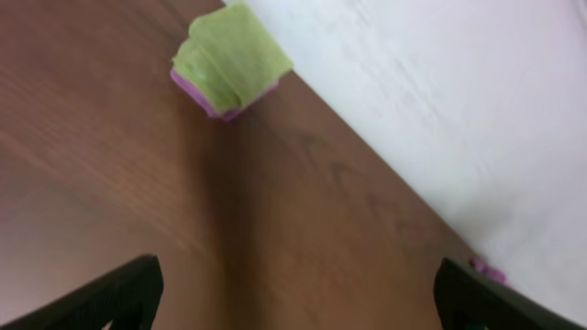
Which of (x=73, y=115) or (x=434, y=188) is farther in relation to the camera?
(x=434, y=188)

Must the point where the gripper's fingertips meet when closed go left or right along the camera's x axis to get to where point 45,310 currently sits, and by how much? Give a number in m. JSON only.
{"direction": "left", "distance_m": 0.050}

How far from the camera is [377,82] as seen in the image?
530 mm

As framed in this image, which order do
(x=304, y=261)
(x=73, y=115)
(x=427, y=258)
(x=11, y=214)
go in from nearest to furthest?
(x=11, y=214) < (x=73, y=115) < (x=304, y=261) < (x=427, y=258)

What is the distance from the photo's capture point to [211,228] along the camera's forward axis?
413mm

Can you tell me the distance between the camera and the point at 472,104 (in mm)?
496

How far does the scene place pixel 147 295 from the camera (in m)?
0.087

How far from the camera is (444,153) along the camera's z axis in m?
0.597

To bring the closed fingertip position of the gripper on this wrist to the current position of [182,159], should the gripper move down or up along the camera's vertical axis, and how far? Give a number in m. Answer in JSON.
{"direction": "up", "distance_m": 0.042}

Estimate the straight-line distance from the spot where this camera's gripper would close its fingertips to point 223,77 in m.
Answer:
0.336

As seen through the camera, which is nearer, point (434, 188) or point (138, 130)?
point (138, 130)

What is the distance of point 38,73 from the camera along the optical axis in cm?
33.6

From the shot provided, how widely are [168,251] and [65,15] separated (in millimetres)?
319

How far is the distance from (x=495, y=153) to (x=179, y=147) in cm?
55.3

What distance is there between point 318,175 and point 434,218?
359 millimetres

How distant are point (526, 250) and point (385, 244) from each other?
0.420m

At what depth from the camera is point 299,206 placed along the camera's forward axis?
50.3cm

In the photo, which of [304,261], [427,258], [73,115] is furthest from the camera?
[427,258]

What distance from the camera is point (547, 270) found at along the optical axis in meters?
0.770

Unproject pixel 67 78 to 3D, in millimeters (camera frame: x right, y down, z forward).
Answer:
(-272, -104, 351)

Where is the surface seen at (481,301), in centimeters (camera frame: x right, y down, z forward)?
(4.5, 3.3, 7.2)

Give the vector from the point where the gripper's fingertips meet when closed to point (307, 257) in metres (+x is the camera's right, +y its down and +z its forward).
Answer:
(0.021, 0.118, 0.399)

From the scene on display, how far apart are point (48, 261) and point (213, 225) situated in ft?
0.594

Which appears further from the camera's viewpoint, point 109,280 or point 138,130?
point 138,130

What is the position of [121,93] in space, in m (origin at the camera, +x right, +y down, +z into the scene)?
(-0.225, -0.093, 0.381)

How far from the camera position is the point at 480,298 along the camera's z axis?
0.236 feet

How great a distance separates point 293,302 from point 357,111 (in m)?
0.369
